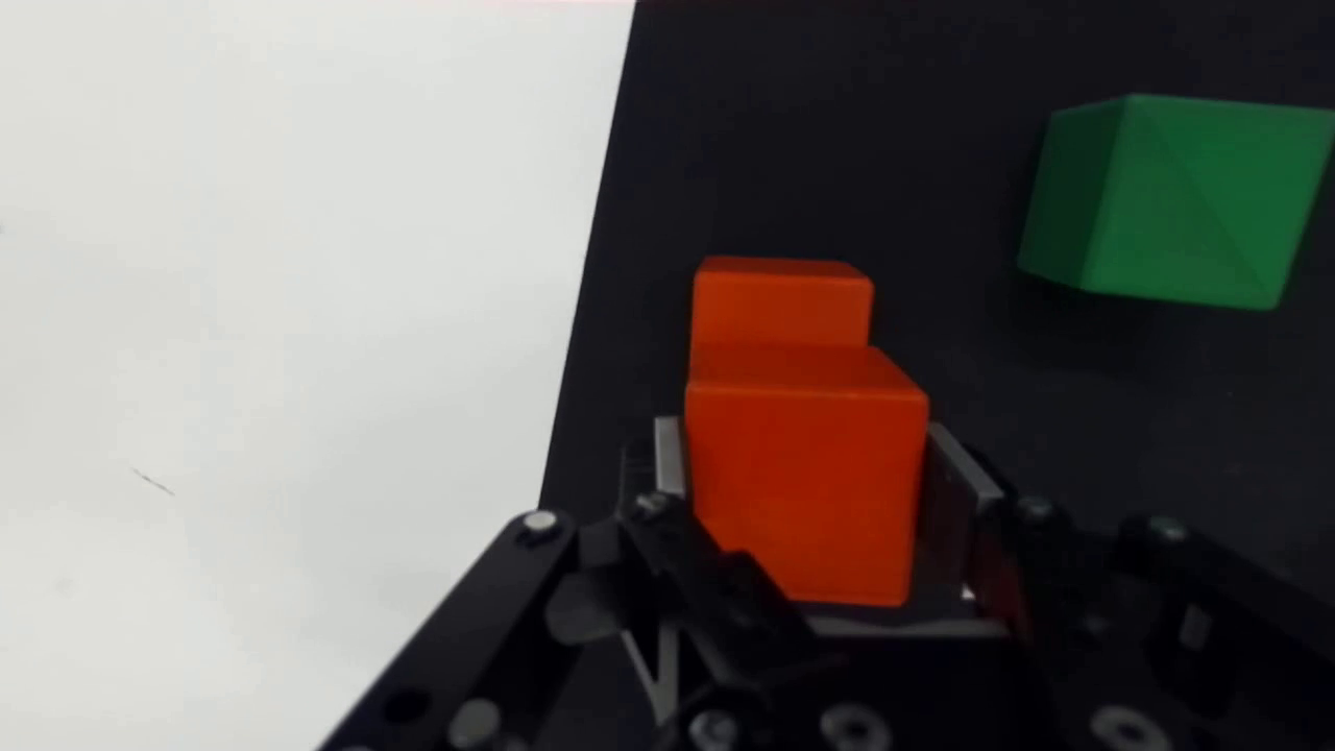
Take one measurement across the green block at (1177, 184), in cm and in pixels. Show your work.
True size ≈ 5.0 cm
Endpoints: (1164, 300), (1187, 98)
Size in the image = sqrt((1187 - 1164)^2 + (300 - 98)^2) = 203 px
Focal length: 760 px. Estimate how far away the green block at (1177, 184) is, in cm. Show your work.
Distance = focal length * true size / size in the image = 760 * 5.0 / 203 = 18.7 cm
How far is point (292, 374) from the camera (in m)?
0.304
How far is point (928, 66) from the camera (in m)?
0.243
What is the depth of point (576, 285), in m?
0.280
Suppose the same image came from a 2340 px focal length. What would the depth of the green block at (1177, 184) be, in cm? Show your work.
Distance = focal length * true size / size in the image = 2340 * 5.0 / 203 = 57.6 cm
